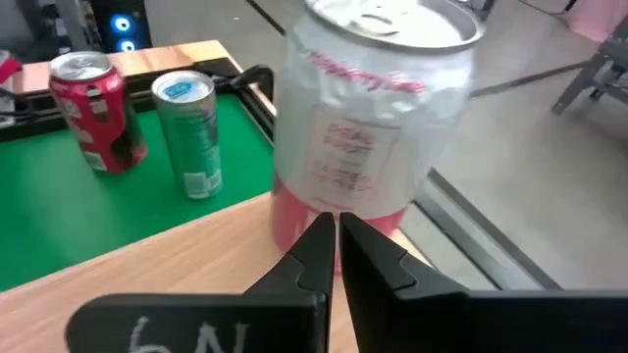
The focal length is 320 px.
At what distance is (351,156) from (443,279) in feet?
0.147

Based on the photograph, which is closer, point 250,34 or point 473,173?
point 473,173

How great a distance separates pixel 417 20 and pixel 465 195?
169.4 centimetres

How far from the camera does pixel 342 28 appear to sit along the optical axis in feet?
0.274

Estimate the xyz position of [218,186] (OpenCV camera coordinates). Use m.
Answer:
(-0.102, 0.015, 0.361)

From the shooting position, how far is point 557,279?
1.329 m

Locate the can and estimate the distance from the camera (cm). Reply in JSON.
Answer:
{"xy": [368, 128], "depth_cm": 9.0}

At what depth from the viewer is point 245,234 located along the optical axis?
0.183 meters

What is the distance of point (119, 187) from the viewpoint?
356 mm

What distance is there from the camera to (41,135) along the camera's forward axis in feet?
1.292

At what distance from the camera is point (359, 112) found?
87 mm

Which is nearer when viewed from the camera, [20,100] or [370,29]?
[370,29]

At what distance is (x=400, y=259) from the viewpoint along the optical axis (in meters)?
0.071

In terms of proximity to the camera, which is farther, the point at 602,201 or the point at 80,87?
the point at 602,201

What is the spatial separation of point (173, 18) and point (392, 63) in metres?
2.914

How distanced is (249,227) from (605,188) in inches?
91.57

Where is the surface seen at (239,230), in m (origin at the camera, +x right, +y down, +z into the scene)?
(-0.040, 0.033, 0.185)

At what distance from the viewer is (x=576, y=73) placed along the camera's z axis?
2812mm
